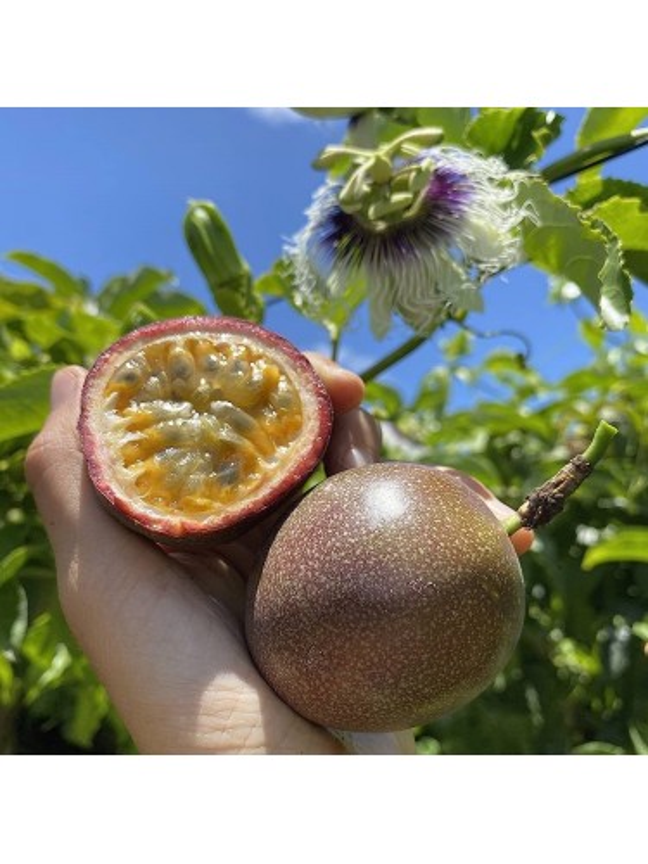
(1) Distance, the flower corona near [410, 237] to the halved passion fruit near [201, 427]?
Solution: Around 7.9 cm
(2) The whole passion fruit near [384, 598] — how wide is it in reality?
Solution: Around 5.9 cm
(3) Of the whole passion fruit near [384, 598] and the halved passion fruit near [201, 427], which is a longer way from the camera?
Solution: The halved passion fruit
(4) Could you tell me whether the halved passion fruit near [201, 427] would fit into a gap 4 cm wide?
Solution: No
(5) How much is the width of the flower corona?
Solution: Around 6.2 cm
